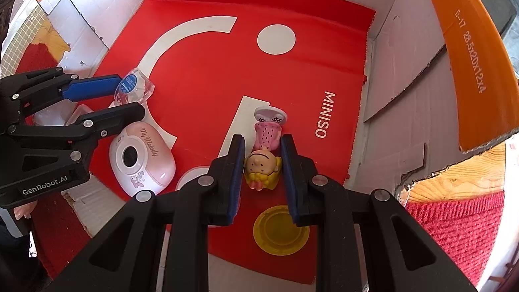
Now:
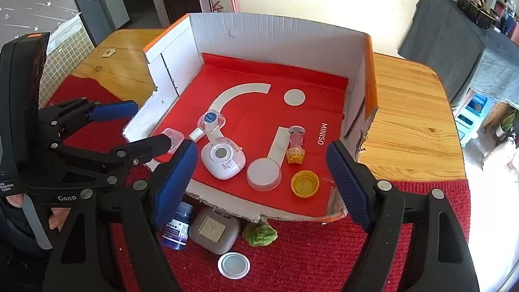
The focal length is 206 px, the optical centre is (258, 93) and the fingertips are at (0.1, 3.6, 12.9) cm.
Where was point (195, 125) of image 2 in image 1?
[112, 97]
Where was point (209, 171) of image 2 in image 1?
[122, 183]
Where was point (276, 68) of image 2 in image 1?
out of view
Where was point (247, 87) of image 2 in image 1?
[197, 25]
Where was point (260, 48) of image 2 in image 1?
out of view
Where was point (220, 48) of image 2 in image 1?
out of view
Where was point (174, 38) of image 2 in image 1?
out of view
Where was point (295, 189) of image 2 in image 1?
[263, 236]
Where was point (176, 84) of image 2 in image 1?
[100, 34]
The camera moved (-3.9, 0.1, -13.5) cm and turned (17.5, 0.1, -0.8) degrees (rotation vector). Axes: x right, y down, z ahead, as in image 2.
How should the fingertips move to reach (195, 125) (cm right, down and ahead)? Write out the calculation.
Same point in image 1: (112, 97)
Lens distortion: too large to triangulate
Depth by eye ≈ 28.1 cm
Right of the camera ≈ -9.0 cm
Down from the camera ≈ 4.5 cm
From the fingertips = (right, down, depth) - fingertips = (-9.0, 4.5, 28.1) - (0.1, 3.6, 12.9) = (-9.1, 0.9, 15.2) cm
Between the fingers? no
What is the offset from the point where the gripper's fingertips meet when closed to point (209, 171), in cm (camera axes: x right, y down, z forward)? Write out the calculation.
Same point in image 1: (122, 183)
Lens distortion: too large to triangulate
Depth by eye ≈ 22.6 cm
Right of the camera ≈ -5.7 cm
Down from the camera ≈ 9.2 cm
From the fingertips = (right, down, depth) - fingertips = (-5.7, 9.2, 22.6) - (0.1, 3.6, 12.9) = (-5.8, 5.6, 9.7) cm
Between the fingers? no
